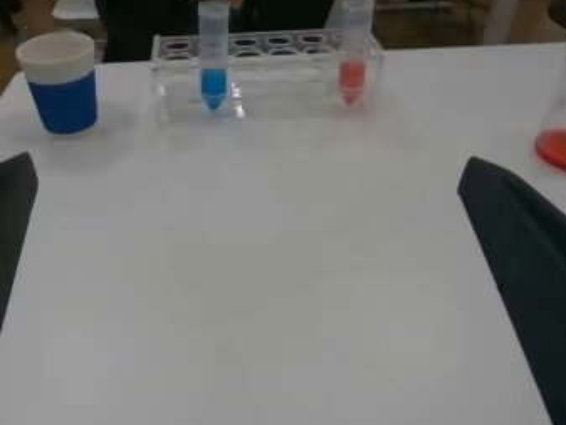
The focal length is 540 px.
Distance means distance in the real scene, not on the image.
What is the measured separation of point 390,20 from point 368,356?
265.1cm

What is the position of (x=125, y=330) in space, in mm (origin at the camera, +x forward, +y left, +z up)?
(366, 109, -81)

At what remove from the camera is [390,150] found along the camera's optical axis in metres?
0.551

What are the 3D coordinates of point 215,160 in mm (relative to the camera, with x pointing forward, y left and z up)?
(524, 67, 51)

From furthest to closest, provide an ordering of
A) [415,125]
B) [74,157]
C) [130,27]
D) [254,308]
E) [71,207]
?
[130,27]
[415,125]
[74,157]
[71,207]
[254,308]

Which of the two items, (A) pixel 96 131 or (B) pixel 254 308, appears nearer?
(B) pixel 254 308

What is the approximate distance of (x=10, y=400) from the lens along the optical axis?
31.9 centimetres

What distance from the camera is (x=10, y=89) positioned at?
2.024 feet

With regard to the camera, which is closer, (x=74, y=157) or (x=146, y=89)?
(x=74, y=157)

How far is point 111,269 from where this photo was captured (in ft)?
1.337

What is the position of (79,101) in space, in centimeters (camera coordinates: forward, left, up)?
(52.0, 20.4, 11.2)

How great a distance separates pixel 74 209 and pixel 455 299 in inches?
12.36

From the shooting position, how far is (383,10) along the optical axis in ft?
9.267

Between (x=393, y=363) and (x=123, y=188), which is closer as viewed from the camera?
(x=393, y=363)

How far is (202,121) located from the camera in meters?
0.578

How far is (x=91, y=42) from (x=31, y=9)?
2.838 m

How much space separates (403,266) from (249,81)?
0.270m

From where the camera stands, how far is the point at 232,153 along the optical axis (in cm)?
53.3

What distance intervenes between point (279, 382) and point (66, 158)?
313 mm

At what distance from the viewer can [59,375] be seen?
33.5cm

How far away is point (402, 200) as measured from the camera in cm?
49.3

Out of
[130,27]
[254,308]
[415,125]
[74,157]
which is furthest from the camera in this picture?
[130,27]

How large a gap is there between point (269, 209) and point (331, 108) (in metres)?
0.186
